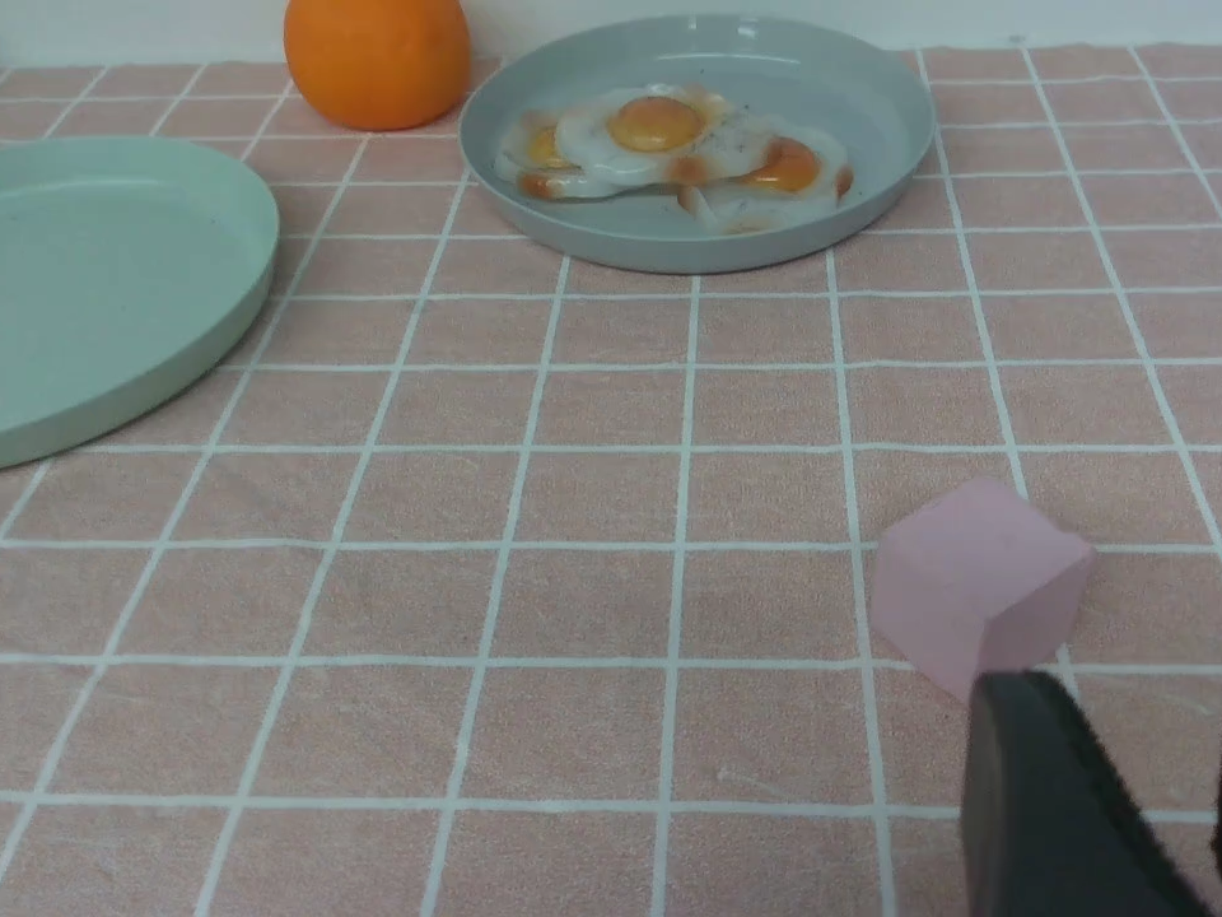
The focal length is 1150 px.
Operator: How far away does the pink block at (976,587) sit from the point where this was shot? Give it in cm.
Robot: 25.7 cm
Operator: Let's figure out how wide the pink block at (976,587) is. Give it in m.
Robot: 0.052 m
